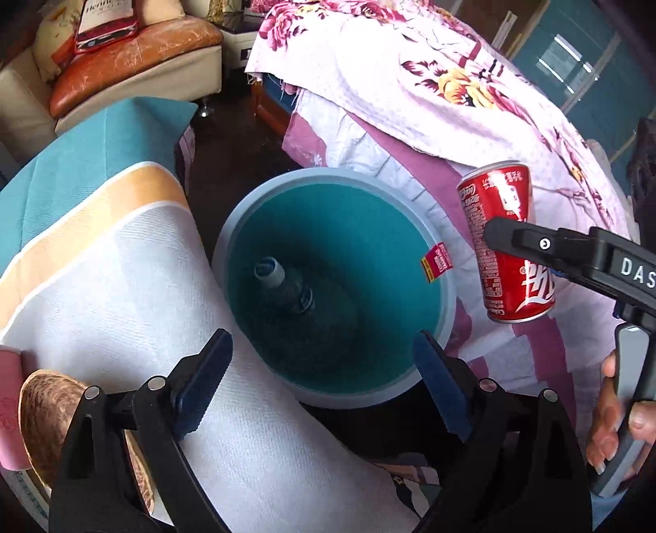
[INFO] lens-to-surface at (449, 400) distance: 7.2 centimeters
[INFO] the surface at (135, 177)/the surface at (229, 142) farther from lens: the surface at (229, 142)
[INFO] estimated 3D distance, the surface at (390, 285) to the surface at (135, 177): 32.4 centimeters
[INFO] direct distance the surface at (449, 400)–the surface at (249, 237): 22.4 centimeters
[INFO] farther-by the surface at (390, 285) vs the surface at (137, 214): 20.4 centimeters
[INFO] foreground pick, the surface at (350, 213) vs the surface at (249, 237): the surface at (249, 237)
